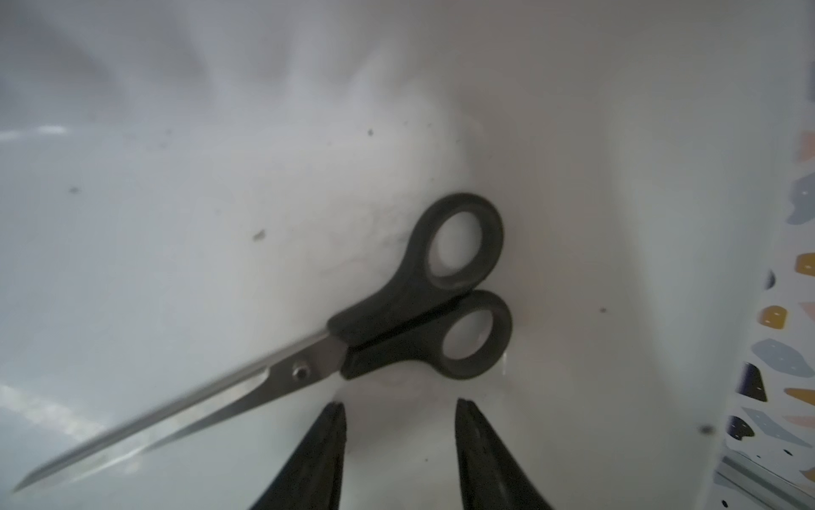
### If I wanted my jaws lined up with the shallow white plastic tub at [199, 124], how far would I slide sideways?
2 inches to the left or so.

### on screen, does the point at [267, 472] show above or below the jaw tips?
In the frame, the point at [267, 472] is below the jaw tips.

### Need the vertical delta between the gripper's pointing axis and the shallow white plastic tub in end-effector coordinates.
3 inches up in the wrist view.

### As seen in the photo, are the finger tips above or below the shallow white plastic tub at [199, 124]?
In the photo, the finger tips are below the shallow white plastic tub at [199, 124].

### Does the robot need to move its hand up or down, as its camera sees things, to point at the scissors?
The answer is up.

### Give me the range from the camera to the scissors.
4 inches.

